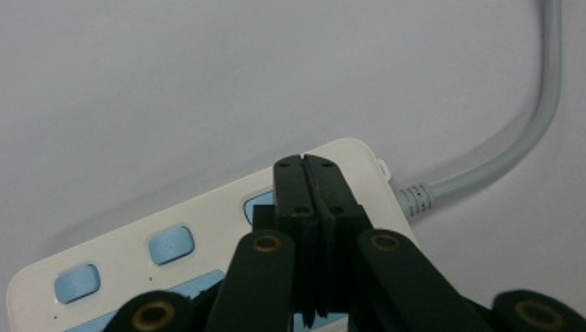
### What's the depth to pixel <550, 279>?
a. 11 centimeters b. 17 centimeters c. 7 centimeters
b

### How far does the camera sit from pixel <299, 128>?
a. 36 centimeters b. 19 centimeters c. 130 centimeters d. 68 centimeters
b

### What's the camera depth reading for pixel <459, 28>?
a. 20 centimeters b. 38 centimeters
a

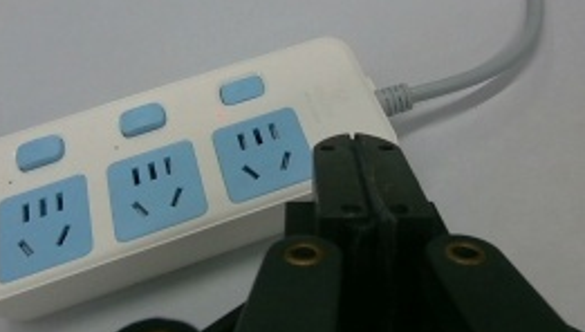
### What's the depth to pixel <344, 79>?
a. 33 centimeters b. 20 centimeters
b

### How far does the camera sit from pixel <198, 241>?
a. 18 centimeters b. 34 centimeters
a

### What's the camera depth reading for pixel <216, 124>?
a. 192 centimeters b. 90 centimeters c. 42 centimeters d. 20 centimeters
d

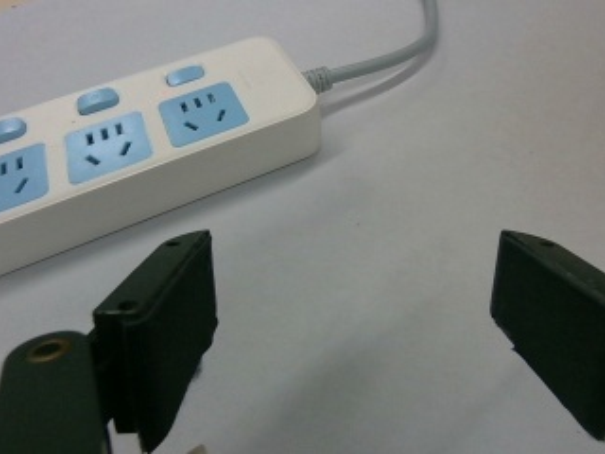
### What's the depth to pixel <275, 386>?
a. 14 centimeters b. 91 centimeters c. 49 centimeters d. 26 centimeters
a

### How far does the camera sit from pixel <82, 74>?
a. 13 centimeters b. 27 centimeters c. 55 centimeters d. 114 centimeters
b

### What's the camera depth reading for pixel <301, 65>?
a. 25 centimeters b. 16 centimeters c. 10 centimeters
a

